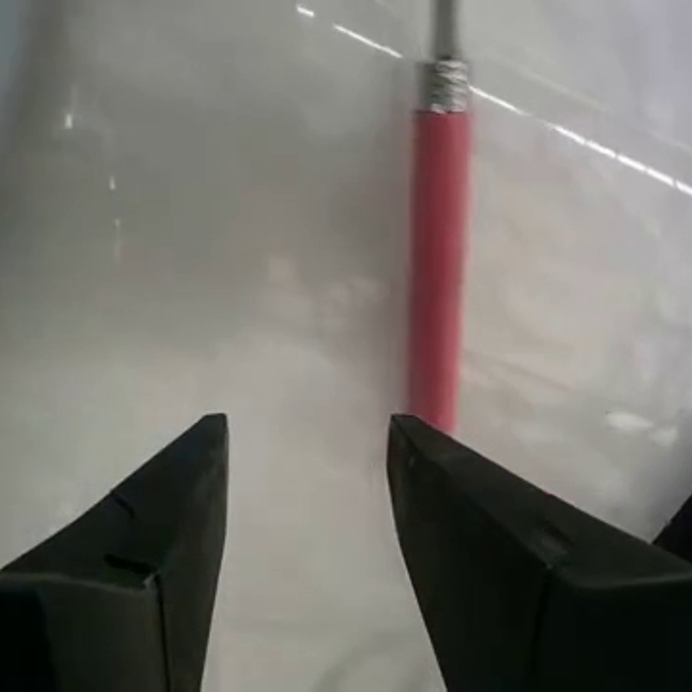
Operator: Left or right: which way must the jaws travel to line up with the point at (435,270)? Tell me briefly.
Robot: I'd say right.
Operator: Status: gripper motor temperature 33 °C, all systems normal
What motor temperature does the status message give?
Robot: 33 °C
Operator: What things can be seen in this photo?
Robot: A red-handled tool, a pale shiny surface and dark gripper jaws
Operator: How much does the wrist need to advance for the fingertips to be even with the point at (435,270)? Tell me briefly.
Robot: 2.9 centimeters ahead.
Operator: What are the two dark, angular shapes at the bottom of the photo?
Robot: Gripper jaws
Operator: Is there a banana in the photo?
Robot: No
